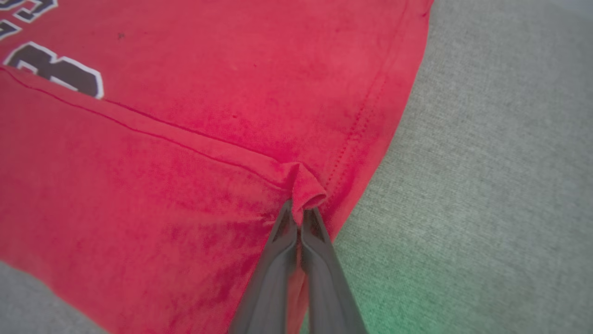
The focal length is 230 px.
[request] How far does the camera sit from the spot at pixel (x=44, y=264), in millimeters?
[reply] 97 mm.
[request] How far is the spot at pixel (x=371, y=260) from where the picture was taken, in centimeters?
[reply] Roughly 9.8 cm from the viewpoint.
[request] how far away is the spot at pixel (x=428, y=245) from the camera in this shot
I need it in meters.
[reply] It's 0.099 m away.
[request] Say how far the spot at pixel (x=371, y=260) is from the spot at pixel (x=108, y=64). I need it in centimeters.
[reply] Around 17.3 cm, point to point.
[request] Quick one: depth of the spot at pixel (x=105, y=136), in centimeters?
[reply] 10.9 cm, roughly.
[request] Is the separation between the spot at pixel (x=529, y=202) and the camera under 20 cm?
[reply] Yes.
